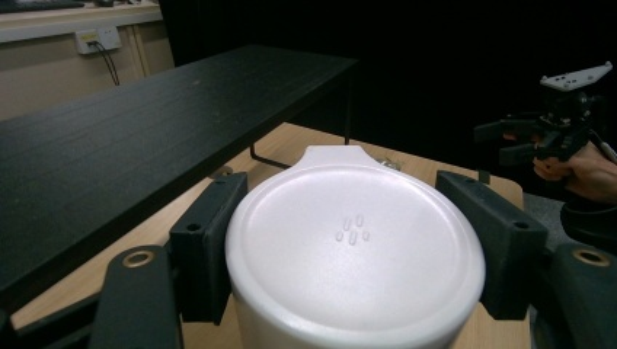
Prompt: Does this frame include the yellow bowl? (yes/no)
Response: no

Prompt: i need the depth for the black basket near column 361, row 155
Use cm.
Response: can't see any black basket

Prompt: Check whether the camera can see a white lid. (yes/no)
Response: yes

